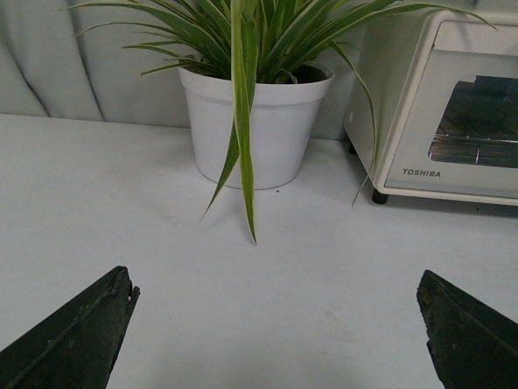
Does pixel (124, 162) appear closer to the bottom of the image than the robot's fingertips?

no

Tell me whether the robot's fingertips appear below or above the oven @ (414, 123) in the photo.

below

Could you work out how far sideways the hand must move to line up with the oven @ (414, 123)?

15.9 cm right

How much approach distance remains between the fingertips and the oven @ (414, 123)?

25.0 cm

